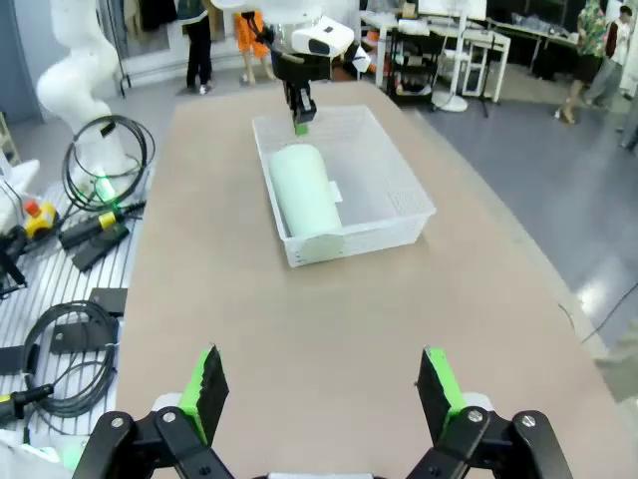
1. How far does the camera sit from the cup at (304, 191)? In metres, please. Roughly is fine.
I'd estimate 0.47 metres.
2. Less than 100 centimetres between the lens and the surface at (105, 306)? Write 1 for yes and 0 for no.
1
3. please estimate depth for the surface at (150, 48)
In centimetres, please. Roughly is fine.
It's 332 centimetres away.
